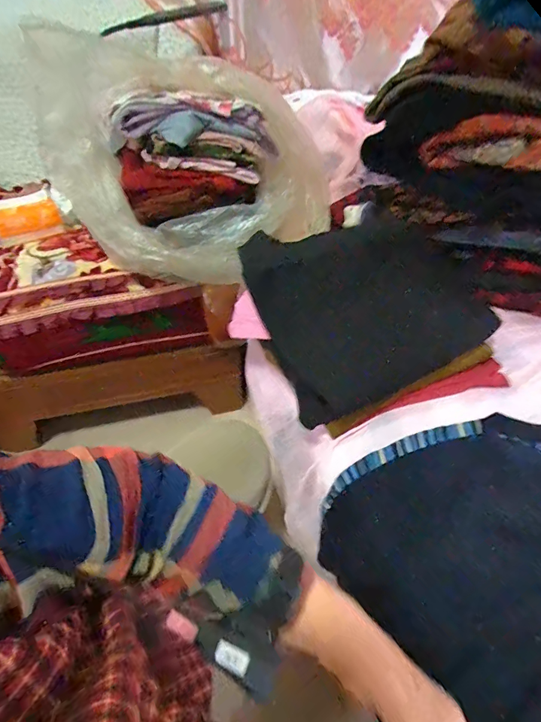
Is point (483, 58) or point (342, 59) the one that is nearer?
point (483, 58)

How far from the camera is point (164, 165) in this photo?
67.6 cm

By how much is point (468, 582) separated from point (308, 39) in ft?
4.139

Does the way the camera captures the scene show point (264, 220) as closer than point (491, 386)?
No

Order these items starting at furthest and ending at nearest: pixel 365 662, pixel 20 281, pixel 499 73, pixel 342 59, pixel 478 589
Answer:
pixel 342 59 → pixel 20 281 → pixel 499 73 → pixel 478 589 → pixel 365 662

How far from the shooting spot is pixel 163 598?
317mm

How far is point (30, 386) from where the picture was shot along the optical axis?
845mm

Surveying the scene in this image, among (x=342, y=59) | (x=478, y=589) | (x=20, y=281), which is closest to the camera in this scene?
(x=478, y=589)

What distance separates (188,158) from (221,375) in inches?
20.06

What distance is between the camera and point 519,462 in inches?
20.64

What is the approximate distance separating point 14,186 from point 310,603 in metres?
1.170

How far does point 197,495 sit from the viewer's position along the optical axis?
0.316 m

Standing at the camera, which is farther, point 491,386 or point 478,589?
point 491,386

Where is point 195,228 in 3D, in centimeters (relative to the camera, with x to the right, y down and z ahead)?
(-13.4, -23.7, 70.6)

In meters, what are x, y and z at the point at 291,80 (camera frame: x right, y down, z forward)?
(0.058, -0.784, 1.105)

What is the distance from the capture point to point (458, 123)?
0.593 metres

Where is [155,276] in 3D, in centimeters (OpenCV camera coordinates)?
(-22.3, -16.3, 76.7)

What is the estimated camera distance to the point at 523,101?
1.762 ft

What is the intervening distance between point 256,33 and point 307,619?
1247mm

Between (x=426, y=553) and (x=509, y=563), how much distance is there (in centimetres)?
9.0

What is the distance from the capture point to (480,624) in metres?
0.446

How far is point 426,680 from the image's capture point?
29.9 cm

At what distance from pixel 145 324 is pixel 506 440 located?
0.667 metres
